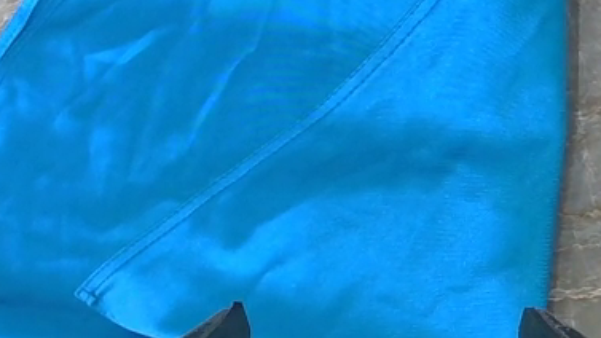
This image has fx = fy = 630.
Q: lateral offset of the cloth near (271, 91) from the end effector's fingertips. No need to be exact.
0.05 meters to the left.
How far away along the pointing direction is the cloth from the gripper fingertips? No need to be exact.
0.16 meters.
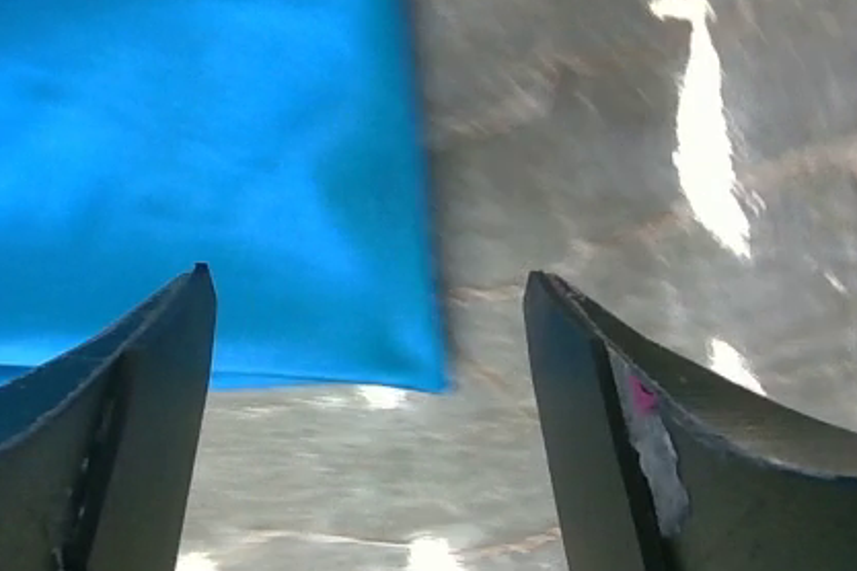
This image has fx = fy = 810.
Q: lateral offset of the cloth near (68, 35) from the end effector's fingertips. No need to be exact.
0.07 meters to the left.
How far away along the pointing direction is the cloth from the gripper fingertips? No need to be exact.
0.07 meters.
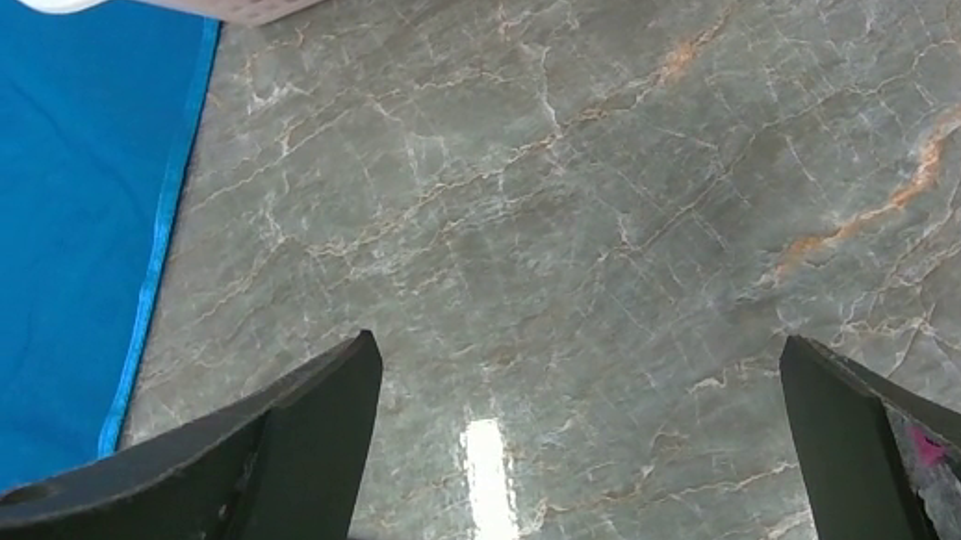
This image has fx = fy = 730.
Q: lateral offset of the cloth near (102, 86) from the end effector's fingertips. No need to be exact.
0.26 meters to the left.
How far away along the pointing direction is the cloth near (102, 86) from the gripper fingertips? No need to be exact.
0.24 meters.
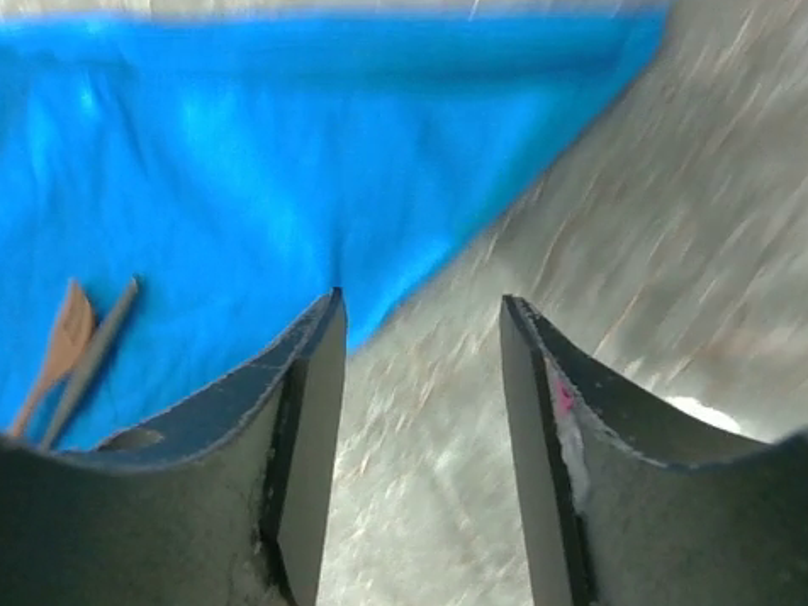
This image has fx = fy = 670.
Q: lateral offset of the brownish fork from the end effector's fingertips. No need to be exact.
0.16 meters to the left.
How far away along the pointing direction is the brownish fork from the gripper fingertips? No need to be exact.
0.08 meters.
